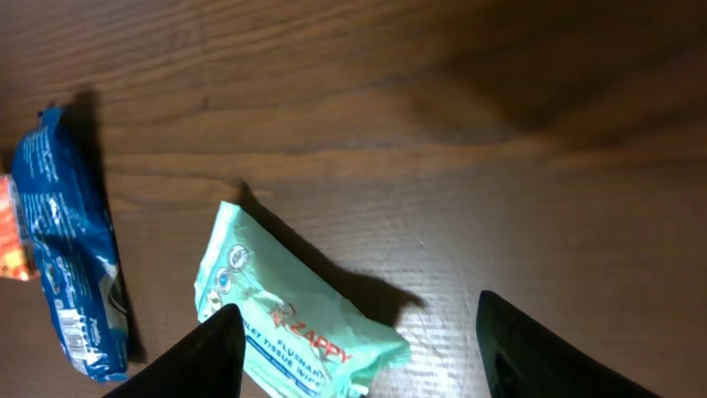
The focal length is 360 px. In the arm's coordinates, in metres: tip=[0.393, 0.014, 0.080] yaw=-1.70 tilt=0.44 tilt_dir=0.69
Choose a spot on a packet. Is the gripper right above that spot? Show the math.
Packet: pixel (72, 238)
Where the gripper would land: (409, 245)
Error right in the image ~ -0.216 m
Error up in the image ~ -0.011 m
Image right, in the arm's axes = (cos(yaw), sin(yaw)) = (cos(-1.70), sin(-1.70)) = (-0.129, -0.992)
Image up, in the arm's axes = (-sin(yaw), cos(yaw)) = (0.992, -0.129)
Move = error right * image right + error up * image up = -0.216 * (-0.129, -0.992) + (-0.011) * (0.992, -0.129) = (0.017, 0.216) m
Target = tip + move = (0.393, 0.014) + (0.017, 0.216) = (0.410, 0.230) m
Length of the move = sqrt(0.017**2 + 0.216**2) = 0.217 m
Lined up (within 0.02 m)? 0.217 >= 0.02, so no
